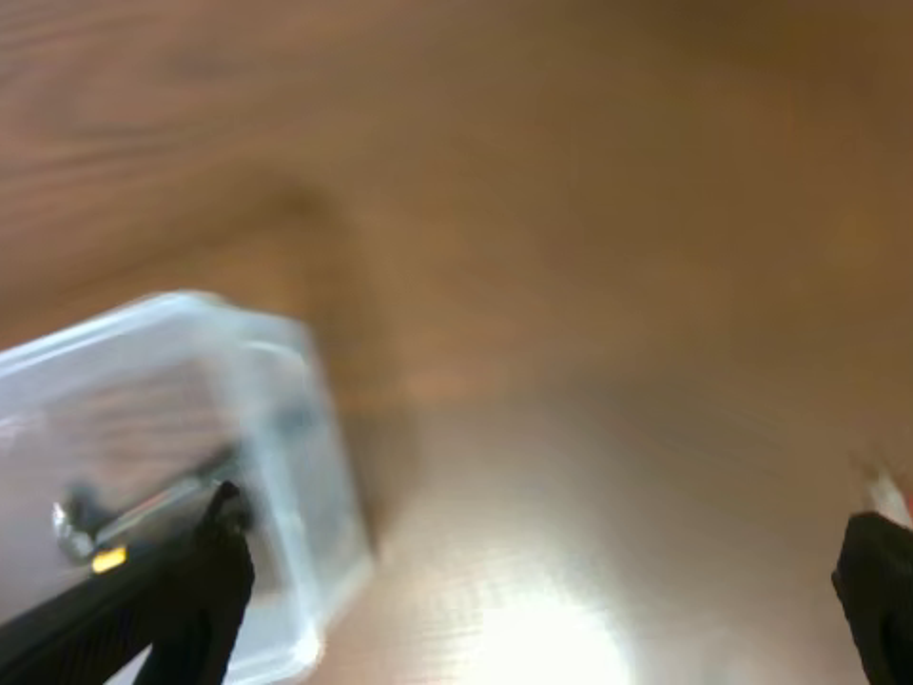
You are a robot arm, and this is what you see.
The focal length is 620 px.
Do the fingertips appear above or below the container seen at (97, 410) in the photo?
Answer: Below
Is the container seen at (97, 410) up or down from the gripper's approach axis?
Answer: Down
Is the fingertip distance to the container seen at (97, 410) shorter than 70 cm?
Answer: Yes
